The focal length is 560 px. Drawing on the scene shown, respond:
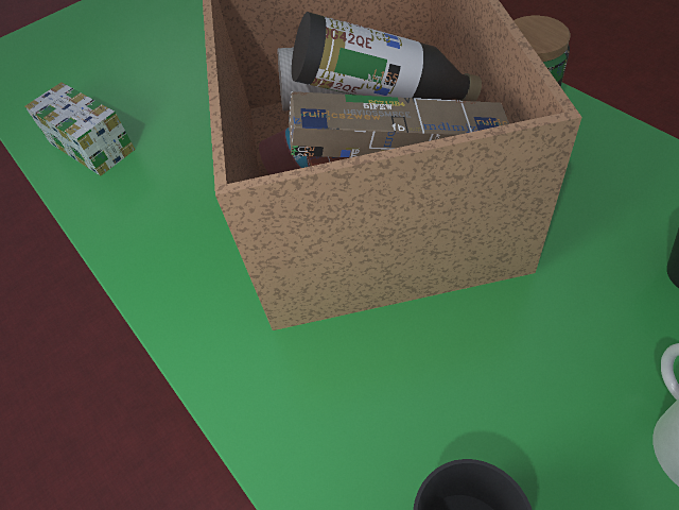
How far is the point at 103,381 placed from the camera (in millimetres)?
1422

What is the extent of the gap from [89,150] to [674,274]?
73.8cm

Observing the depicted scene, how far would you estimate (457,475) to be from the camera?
44.0cm

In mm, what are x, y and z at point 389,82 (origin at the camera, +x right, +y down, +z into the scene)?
(48, -165, 533)

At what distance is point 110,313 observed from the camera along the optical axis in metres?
1.546

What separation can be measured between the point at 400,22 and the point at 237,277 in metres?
0.427

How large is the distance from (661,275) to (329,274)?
0.363m

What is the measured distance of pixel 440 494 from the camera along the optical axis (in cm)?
47.5

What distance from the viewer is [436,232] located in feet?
1.738

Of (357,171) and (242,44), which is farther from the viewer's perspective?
(242,44)

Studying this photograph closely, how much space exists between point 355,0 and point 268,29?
0.123 metres

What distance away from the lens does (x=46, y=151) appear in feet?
2.777

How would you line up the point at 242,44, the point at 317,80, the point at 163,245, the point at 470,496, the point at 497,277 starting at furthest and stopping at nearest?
the point at 242,44, the point at 163,245, the point at 497,277, the point at 317,80, the point at 470,496

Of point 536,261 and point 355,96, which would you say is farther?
point 536,261

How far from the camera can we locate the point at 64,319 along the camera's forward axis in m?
1.553

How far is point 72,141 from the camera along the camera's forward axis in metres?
0.766

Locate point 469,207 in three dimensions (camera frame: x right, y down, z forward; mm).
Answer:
(119, -43, 510)
